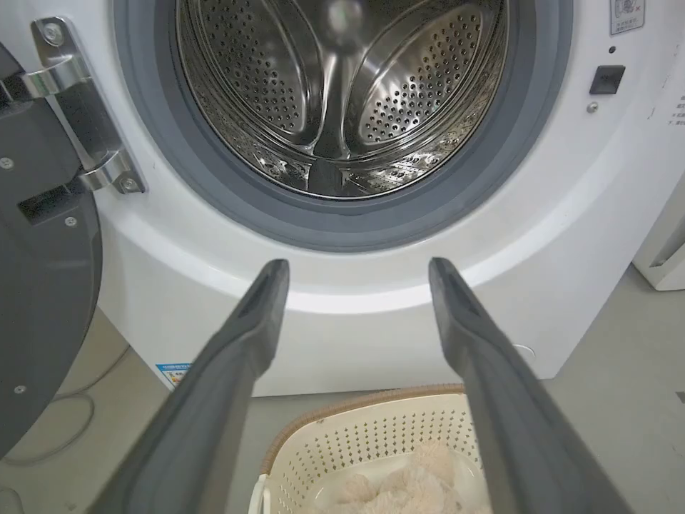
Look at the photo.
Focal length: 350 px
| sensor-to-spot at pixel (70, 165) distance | 27.1 cm |
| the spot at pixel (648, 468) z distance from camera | 46.8 cm |
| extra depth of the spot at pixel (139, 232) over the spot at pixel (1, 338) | 7.7 cm |
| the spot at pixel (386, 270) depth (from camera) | 40.7 cm |
